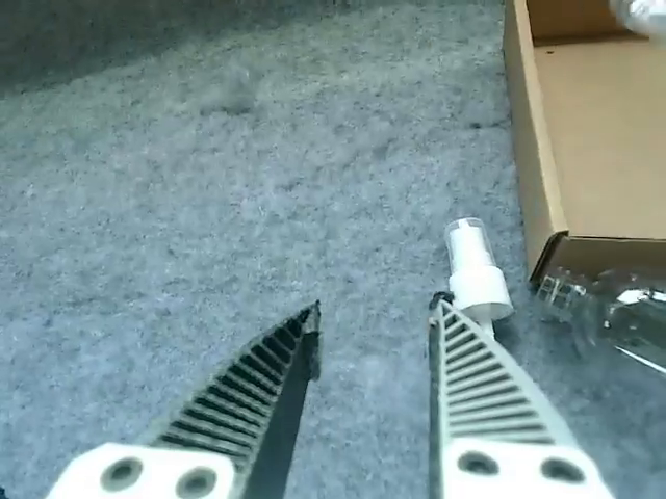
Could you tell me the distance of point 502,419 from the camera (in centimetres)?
8.7

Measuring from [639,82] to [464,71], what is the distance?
8.7 centimetres

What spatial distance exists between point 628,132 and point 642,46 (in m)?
0.06

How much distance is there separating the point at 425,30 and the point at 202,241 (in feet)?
0.60

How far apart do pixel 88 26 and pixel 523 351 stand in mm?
367

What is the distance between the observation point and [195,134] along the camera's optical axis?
0.28 m

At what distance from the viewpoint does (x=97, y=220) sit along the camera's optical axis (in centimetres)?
26.0

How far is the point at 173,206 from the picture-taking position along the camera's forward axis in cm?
25.6

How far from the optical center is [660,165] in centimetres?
21.4

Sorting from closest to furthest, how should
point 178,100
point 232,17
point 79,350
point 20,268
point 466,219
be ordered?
1. point 466,219
2. point 79,350
3. point 20,268
4. point 178,100
5. point 232,17

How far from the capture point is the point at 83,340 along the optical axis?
0.23m

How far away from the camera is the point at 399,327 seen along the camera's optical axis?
202mm

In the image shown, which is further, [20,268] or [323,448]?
[20,268]

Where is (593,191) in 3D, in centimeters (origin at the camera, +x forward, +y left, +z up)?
(21.3, -11.8, 2.5)

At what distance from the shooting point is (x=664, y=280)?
167 mm

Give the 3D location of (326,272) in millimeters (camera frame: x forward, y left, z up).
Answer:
(220, 3, -12)

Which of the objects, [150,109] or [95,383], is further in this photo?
[150,109]
